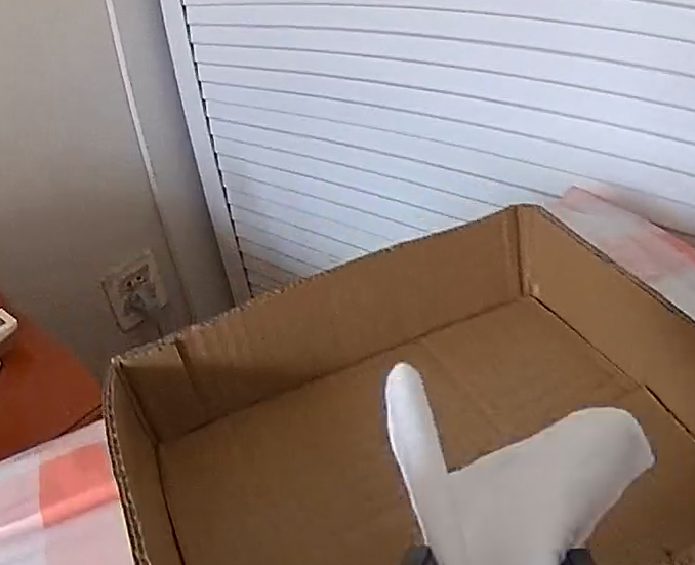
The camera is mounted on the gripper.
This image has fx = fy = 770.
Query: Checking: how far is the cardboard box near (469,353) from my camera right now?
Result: 42.4 centimetres
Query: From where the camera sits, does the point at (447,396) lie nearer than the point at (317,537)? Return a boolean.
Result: false
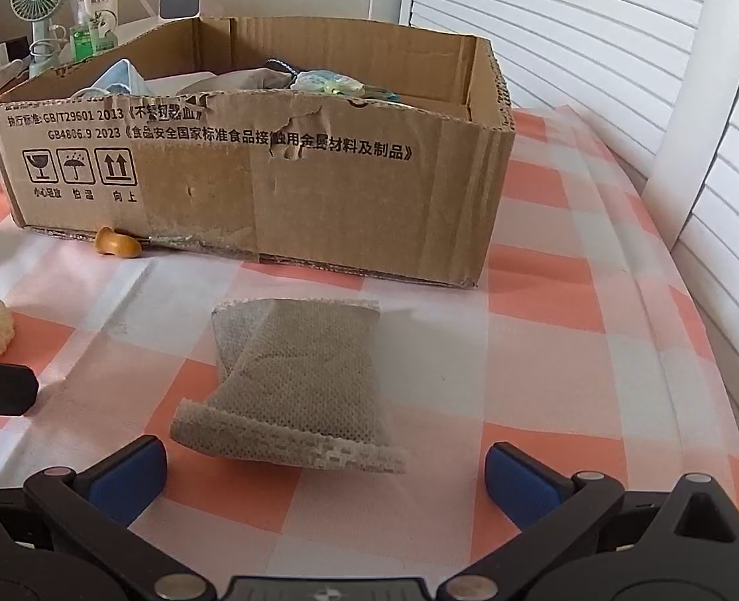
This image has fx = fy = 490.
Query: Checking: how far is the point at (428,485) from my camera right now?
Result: 14.5 centimetres
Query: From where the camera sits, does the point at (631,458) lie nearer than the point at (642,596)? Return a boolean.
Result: false
